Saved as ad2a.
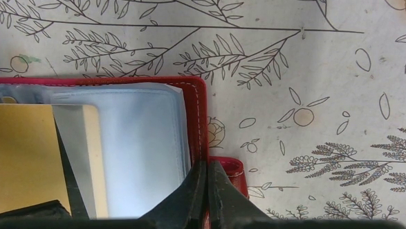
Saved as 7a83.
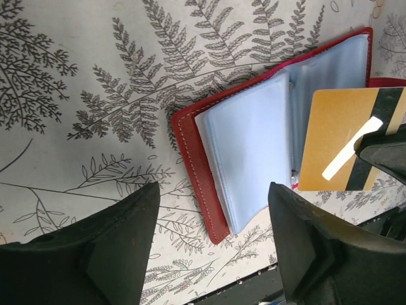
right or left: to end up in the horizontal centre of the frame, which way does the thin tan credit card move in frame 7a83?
left
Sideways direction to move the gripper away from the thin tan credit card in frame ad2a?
right
